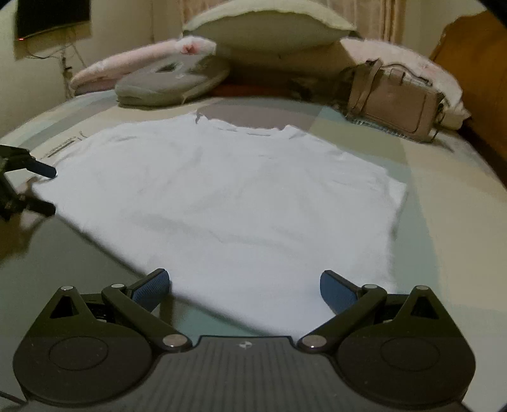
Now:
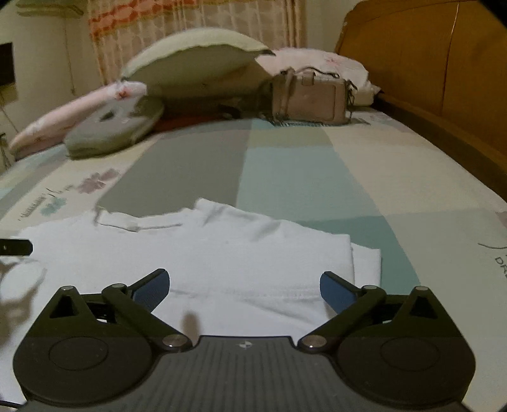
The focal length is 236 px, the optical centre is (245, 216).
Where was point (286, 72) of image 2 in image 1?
[372, 63]
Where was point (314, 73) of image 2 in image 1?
[405, 73]
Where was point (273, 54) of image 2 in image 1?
[361, 39]
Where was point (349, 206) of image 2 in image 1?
[403, 267]
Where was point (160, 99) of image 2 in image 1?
[227, 61]
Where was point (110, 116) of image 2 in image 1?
[168, 68]
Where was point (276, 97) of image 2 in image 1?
[356, 88]
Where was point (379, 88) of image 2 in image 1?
[469, 113]
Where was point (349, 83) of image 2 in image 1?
[442, 97]
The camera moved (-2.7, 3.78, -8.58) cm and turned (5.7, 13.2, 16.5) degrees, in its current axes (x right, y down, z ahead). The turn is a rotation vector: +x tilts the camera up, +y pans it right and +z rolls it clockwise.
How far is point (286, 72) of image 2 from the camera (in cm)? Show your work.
Match in image 1: (372, 63)
Lens distortion: too large to triangulate
Depth ≈ 55.6 cm
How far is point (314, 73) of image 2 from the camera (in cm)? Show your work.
Match in image 1: (405, 73)
Lens distortion: too large to triangulate
Depth ≈ 52.9 cm
